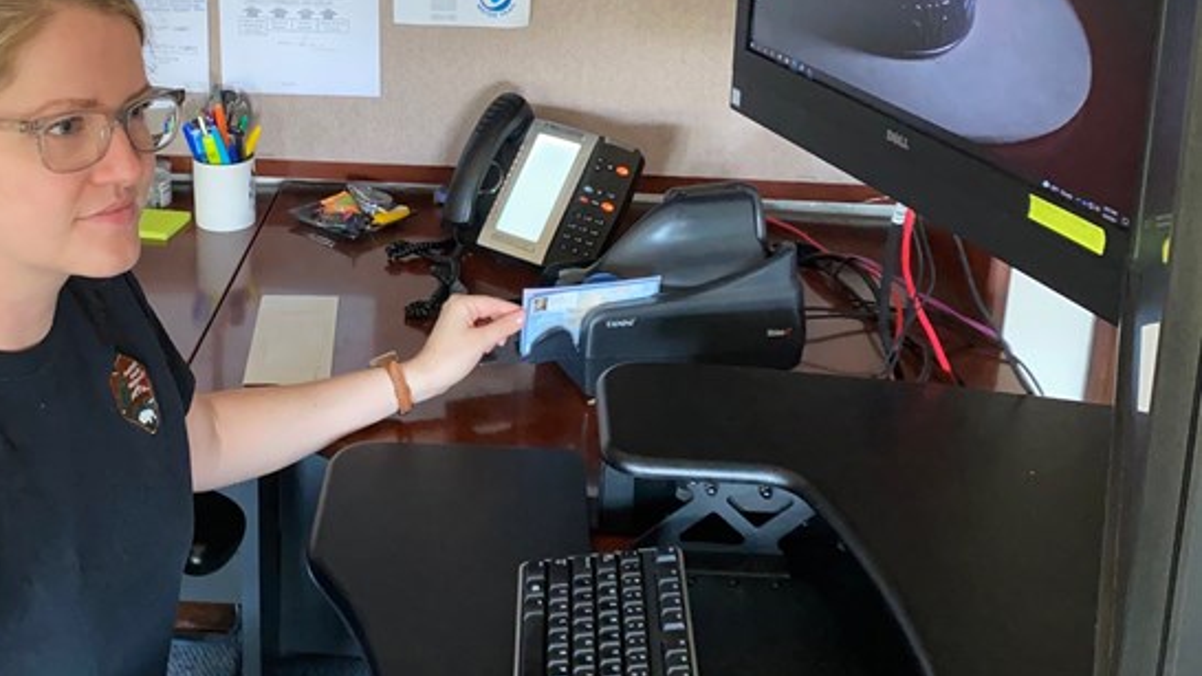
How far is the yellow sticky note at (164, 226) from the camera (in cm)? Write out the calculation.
Endpoints: (138, 223), (190, 223)
Real span ~ 5.9 cm
Span in pixels = 190 - 138 = 52 px
Focal length ~ 1550 px
Distance = focal length * real span / span in pixels = 1550 * 5.9 / 52 = 175.9 cm
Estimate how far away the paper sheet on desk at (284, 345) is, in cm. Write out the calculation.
Endpoints: (250, 340), (335, 339)
Real span ~ 8.4 cm
Span in pixels = sqrt((335 - 250)**2 + (340 - 339)**2) = 85 px
Distance = focal length * real span / span in pixels = 1550 * 8.4 / 85 = 153.2 cm
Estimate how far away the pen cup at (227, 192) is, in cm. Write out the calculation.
Endpoints: (224, 164), (224, 234)
Real span ~ 8.0 cm
Span in pixels = 234 - 164 = 70 px
Distance = focal length * real span / span in pixels = 1550 * 8.0 / 70 = 177.1 cm
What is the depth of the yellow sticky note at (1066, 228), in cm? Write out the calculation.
Endpoints: (1028, 205), (1106, 245)
Real span ~ 6.0 cm
Span in pixels = sqrt((1106 - 1028)**2 + (245 - 205)**2) = 88 px
Distance = focal length * real span / span in pixels = 1550 * 6.0 / 88 = 105.7 cm
